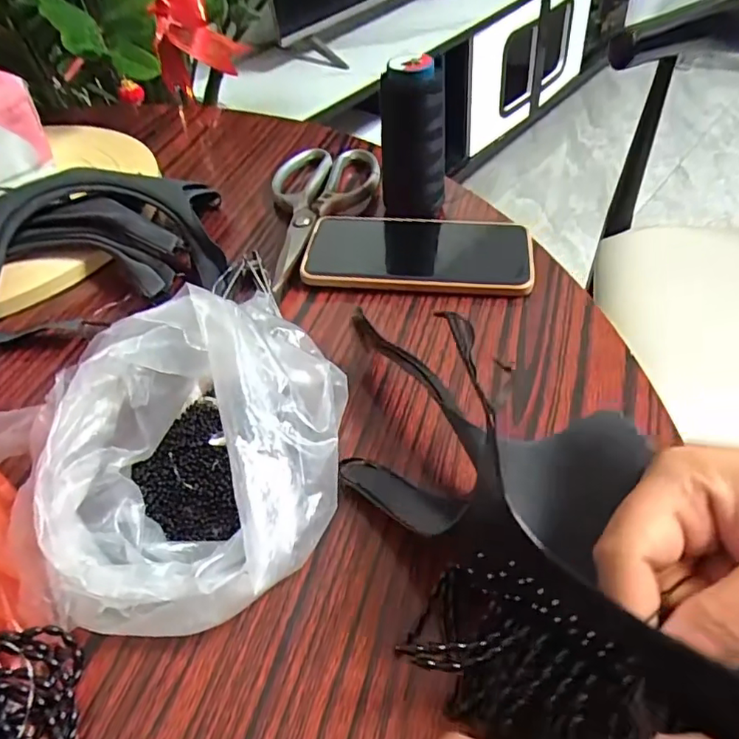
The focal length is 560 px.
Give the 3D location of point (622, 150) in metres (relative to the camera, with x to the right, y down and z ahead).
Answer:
(0.818, -0.708, 1.811)

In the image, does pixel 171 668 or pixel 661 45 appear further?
pixel 661 45

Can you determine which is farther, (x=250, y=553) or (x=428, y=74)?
(x=428, y=74)

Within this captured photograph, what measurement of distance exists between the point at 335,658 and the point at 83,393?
15.6cm

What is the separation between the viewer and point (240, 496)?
24.2 cm

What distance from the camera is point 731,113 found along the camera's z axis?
2181mm

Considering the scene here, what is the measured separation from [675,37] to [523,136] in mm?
1481

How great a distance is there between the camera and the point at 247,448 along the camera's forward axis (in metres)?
0.246

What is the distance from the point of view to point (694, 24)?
0.669 meters

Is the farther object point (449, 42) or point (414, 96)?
point (449, 42)

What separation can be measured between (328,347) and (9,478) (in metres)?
0.194

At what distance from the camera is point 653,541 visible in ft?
0.607

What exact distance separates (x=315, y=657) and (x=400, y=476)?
9.5cm

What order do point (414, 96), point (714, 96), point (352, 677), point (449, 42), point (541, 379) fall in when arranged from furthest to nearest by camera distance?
1. point (714, 96)
2. point (449, 42)
3. point (414, 96)
4. point (541, 379)
5. point (352, 677)

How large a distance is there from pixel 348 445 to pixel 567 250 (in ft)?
5.029

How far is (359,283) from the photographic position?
0.389 meters

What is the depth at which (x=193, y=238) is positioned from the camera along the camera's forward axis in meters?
0.406

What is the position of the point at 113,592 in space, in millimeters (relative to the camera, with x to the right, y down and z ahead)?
(-100, 88, 220)

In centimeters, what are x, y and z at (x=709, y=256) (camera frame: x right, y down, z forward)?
(50.8, -16.9, 83.7)

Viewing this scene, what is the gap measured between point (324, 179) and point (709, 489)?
1.301 ft

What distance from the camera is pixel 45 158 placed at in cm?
47.8

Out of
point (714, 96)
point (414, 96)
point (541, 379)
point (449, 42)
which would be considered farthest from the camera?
point (714, 96)

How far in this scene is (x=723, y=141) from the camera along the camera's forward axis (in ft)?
6.672
